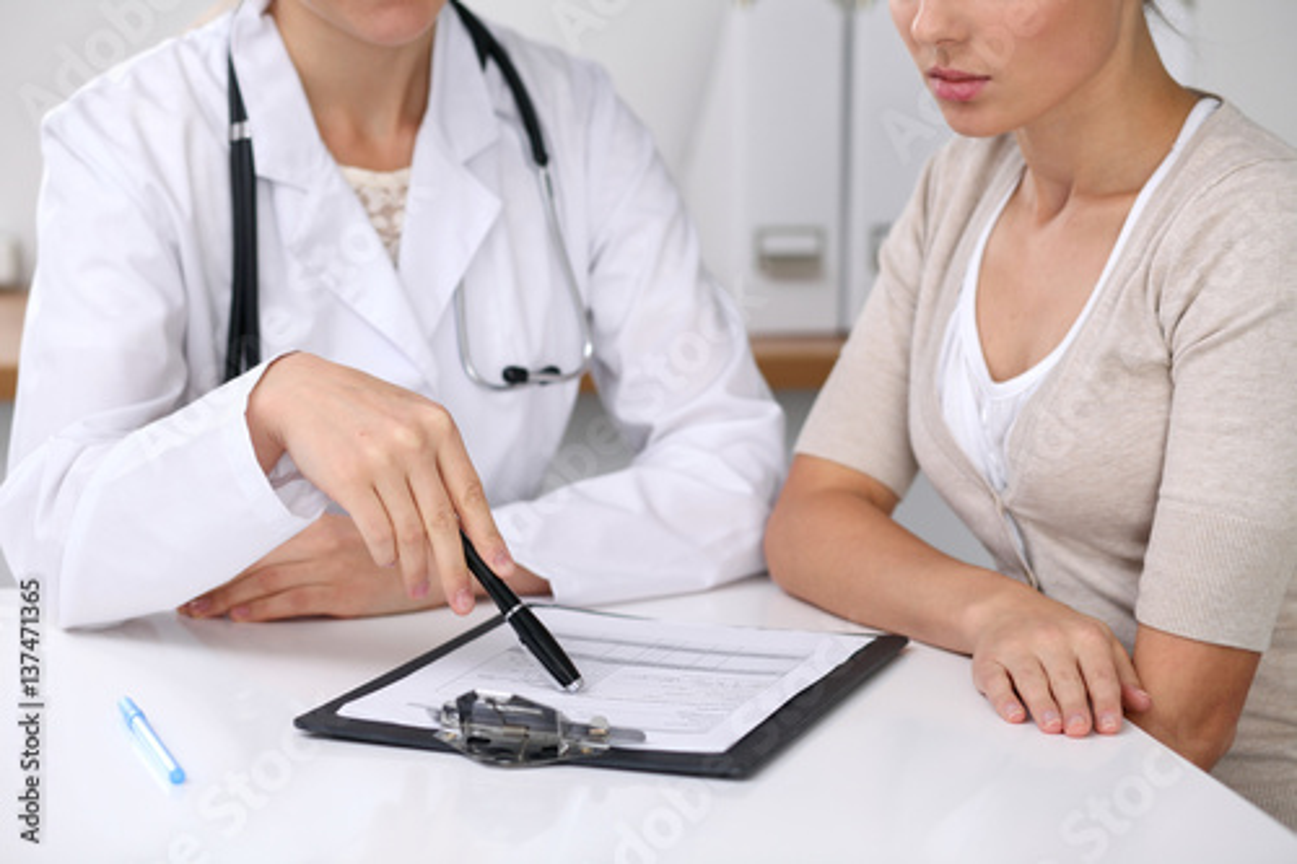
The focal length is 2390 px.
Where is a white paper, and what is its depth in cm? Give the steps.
Pixel: (629, 675)
Edge pixels: (338, 712), (867, 639)
Apparent size = √((867 - 338)² + (712 - 639)²) = 534 px
Real size ≈ 28.5 cm
Depth = focal length × real size / apparent size = 2390 × 28.5 / 534 = 127.6 cm
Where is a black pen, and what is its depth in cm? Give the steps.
Pixel: (525, 624)
Edge pixels: (460, 533), (579, 688)
Apparent size = √((579 - 460)² + (688 - 533)²) = 195 px
Real size ≈ 10.4 cm
Depth = focal length × real size / apparent size = 2390 × 10.4 / 195 = 127.5 cm
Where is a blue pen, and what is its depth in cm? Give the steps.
Pixel: (151, 740)
Edge pixels: (123, 696), (182, 782)
Apparent size = √((182 - 123)² + (782 - 696)²) = 104 px
Real size ≈ 5.3 cm
Depth = focal length × real size / apparent size = 2390 × 5.3 / 104 = 121.8 cm
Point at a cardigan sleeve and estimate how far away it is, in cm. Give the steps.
Pixel: (878, 364)
Edge pixels: (854, 468), (937, 156)
Apparent size = √((937 - 854)² + (468 - 156)²) = 323 px
Real size ≈ 21.1 cm
Depth = focal length × real size / apparent size = 2390 × 21.1 / 323 = 156.1 cm
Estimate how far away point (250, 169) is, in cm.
153.8
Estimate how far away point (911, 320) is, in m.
1.567
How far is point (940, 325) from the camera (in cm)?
151.5
